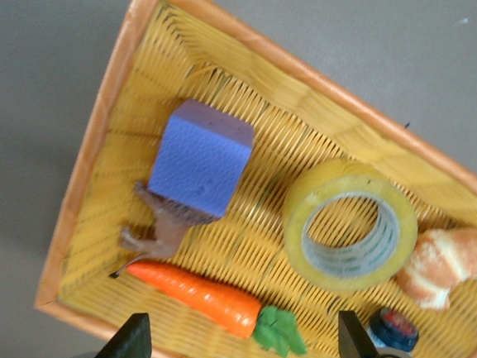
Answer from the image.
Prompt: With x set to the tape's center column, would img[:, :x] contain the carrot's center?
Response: yes

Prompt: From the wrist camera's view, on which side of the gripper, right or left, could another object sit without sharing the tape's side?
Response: left

